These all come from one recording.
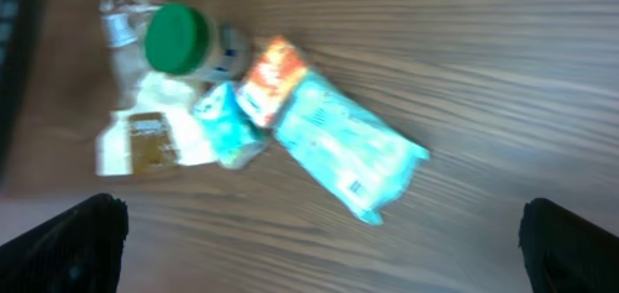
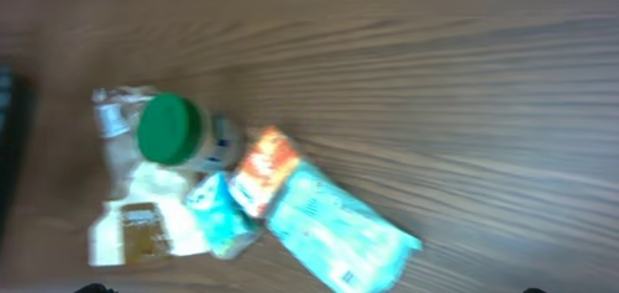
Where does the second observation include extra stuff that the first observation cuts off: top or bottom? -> top
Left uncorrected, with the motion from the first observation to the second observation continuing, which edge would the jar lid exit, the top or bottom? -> bottom
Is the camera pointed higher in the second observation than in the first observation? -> yes
